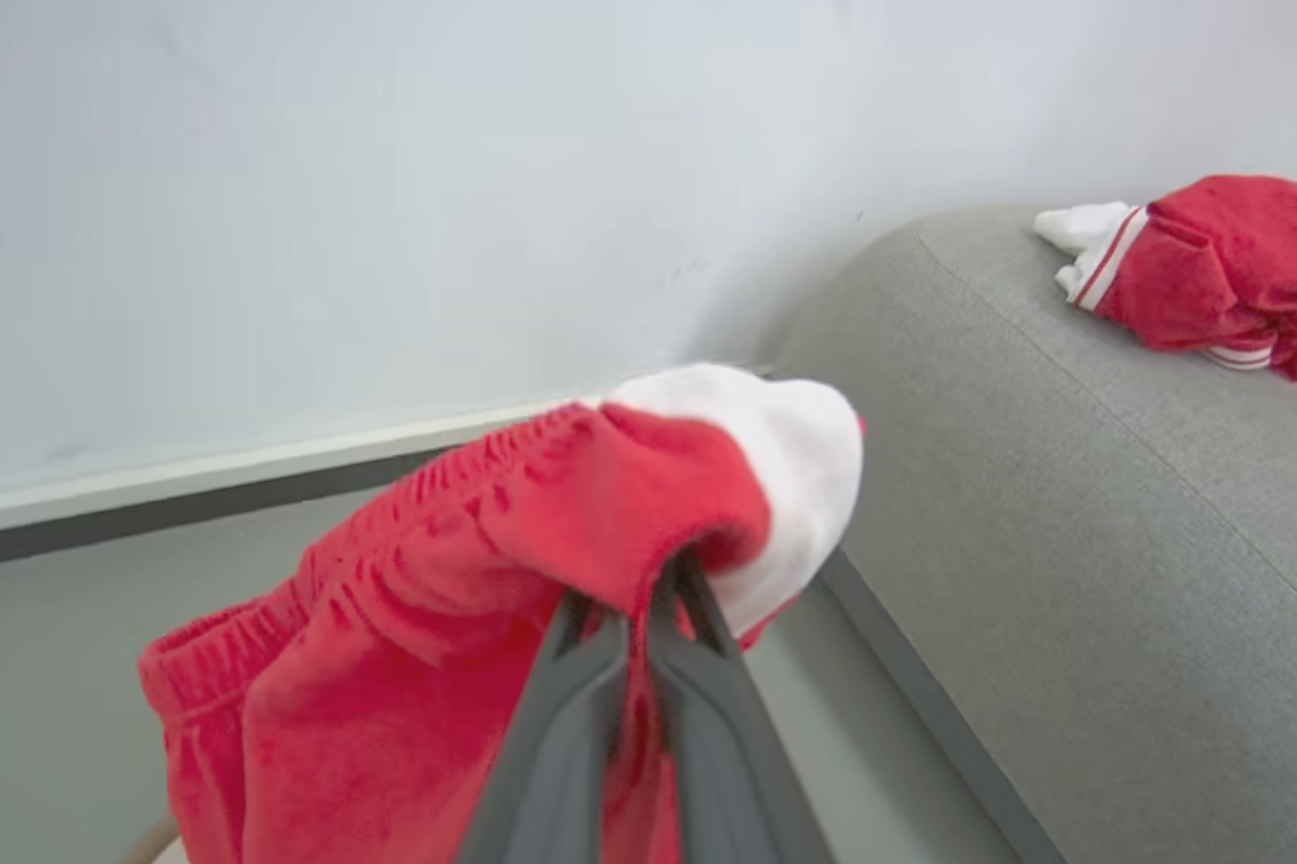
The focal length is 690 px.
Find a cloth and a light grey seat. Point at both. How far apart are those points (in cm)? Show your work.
Cloth: at (1245, 270), depth ≈ 37.8 cm
Light grey seat: at (1188, 553), depth ≈ 38.1 cm
Difference in the image plane ≈ 16.6 cm
Depth difference = 38.1 - 37.8 = 0.3 cm
Distance = √(difference in the image plane² + depth difference²) = √(16.6² + 0.3²) = 16.6 cm
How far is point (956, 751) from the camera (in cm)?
54.7
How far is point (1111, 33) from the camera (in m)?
0.623
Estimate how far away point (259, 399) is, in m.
0.526
